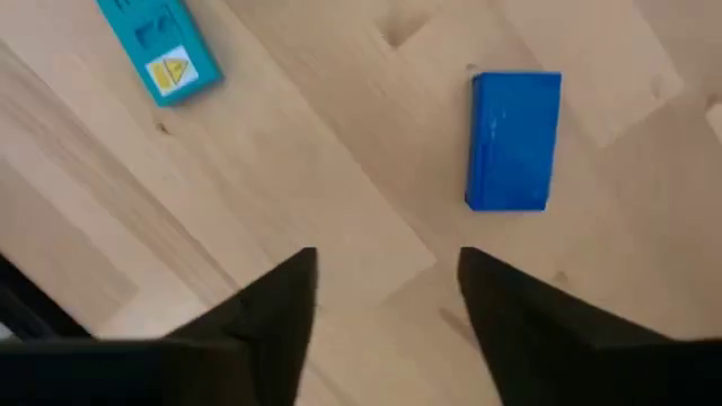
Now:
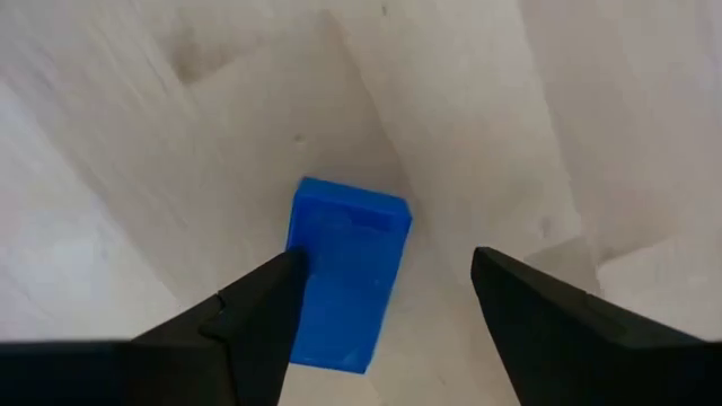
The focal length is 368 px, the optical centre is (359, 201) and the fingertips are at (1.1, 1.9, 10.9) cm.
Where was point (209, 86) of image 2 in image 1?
[409, 44]
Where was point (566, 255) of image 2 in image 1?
[678, 106]
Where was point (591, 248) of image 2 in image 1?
[698, 98]
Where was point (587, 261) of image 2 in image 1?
[696, 108]
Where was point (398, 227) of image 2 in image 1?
[555, 82]
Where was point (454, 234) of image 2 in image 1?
[588, 106]
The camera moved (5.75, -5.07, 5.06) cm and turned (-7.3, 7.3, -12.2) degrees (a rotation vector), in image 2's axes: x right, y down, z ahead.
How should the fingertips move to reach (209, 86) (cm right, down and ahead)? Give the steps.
Same point in image 1: (409, 44)
Lens distortion: small
Corrected for the turn = (409, 44) rotated by (7.3, -7.3, 12.2) degrees = (402, -1)
Parallax in x = 402 - 209 = 193 px
Pixels from centre = 402 - 359 = 43 px
Depth = (focal length * move right - pixels from centre * move ahead) / parallax = (368 * 5.75 - 43 * 5.06) / 193 = (2116 - 217.58) / 193 = 1898.42 / 193 = 9.8 cm
Right of the camera = (x - centre x) * depth / focal length = (209 - 359) * 9.8 / 368 = -4.0 cm
Down from the camera = (y - centre y) * depth / focal length = (86 - 201) * 9.8 / 368 = -3.1 cm
Offset = (right, down, depth) - fingertips = (-4.0, -3.1, 9.8) - (1.1, 1.9, 10.9) = (-5.1, -5.0, -1.1) cm
Between the fingers? no
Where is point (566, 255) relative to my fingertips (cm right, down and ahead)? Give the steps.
Same point in image 1: (678, 106)
Lens distortion: small
Corrected for the turn = (678, 106) rotated by (7.3, -7.3, 12.2) degrees = (627, 128)
Parallax in y = 128 - 255 = -127 px
Pixels from centre = 128 - 201 = -73 px
Depth = (focal length * move down - pixels from centre * move ahead) / parallax = (368 * (-5.07) - (-73) * 5.06) / (-127) = (-1865.76 - (-369.38)) / (-127) = -1496.38 / (-127) = 11.8 cm
Right of the camera = (x - centre x) * depth / focal length = (566 - 359) * 11.8 / 368 = 6.6 cm
Down from the camera = (y - centre y) * depth / focal length = (255 - 201) * 11.8 / 368 = 1.7 cm
Offset = (right, down, depth) - fingertips = (6.6, 1.7, 11.8) - (1.1, 1.9, 10.9) = (5.5, -0.2, 0.9) cm
Between the fingers? no
